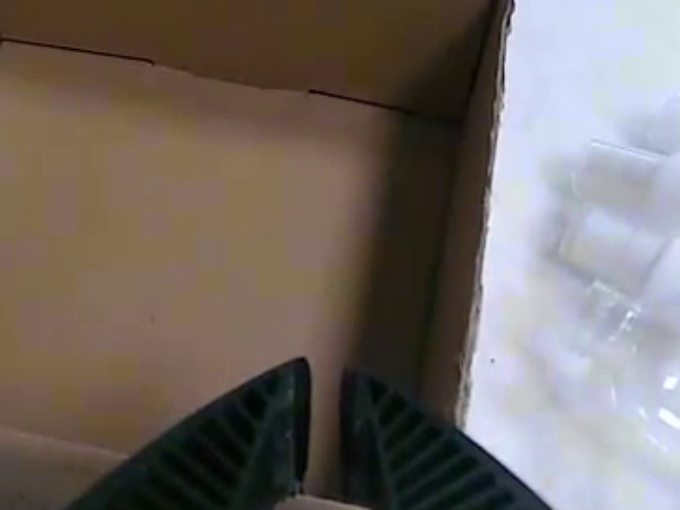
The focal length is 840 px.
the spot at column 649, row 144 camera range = 26.2 centimeters
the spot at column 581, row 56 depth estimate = 28.5 centimeters
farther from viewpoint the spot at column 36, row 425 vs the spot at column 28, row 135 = The spot at column 28, row 135
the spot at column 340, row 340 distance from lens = 21.5 centimeters
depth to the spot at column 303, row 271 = 22.7 centimeters
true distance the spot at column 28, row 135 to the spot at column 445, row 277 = 12.9 centimeters
